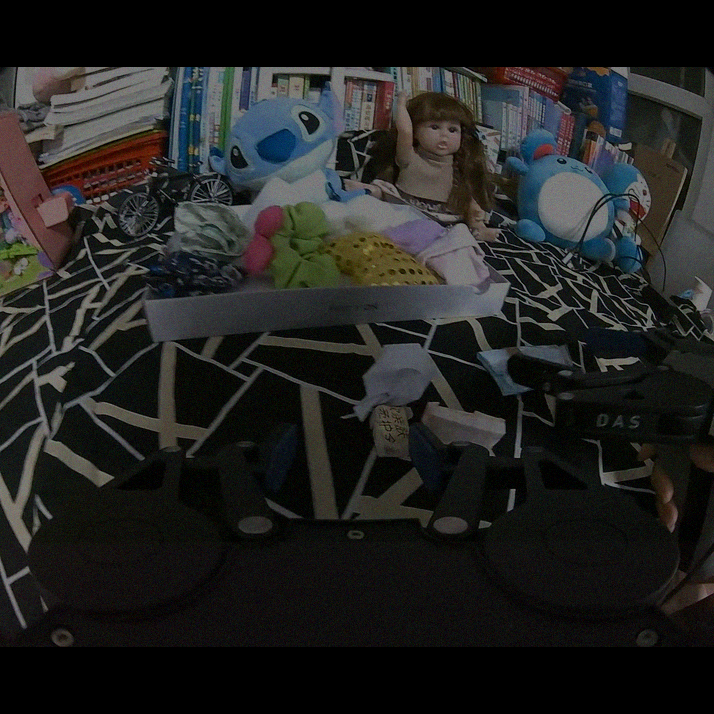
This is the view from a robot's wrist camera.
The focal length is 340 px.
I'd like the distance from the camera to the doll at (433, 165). around 17.7 inches
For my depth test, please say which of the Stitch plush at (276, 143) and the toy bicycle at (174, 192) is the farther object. the toy bicycle
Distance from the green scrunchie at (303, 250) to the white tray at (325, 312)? around 3.2 inches
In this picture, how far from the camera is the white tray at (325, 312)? around 9.5 inches
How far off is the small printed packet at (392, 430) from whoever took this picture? around 6.8 inches
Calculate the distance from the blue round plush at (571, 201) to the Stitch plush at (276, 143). around 19.2 inches
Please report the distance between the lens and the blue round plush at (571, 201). around 17.8 inches
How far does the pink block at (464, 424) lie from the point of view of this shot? around 6.1 inches
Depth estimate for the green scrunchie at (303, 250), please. around 11.4 inches
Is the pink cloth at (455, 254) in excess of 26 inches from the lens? no
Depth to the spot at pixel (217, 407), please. around 7.2 inches
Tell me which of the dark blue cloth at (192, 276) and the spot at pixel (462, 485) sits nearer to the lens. the spot at pixel (462, 485)
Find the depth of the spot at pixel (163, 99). around 11.9 inches
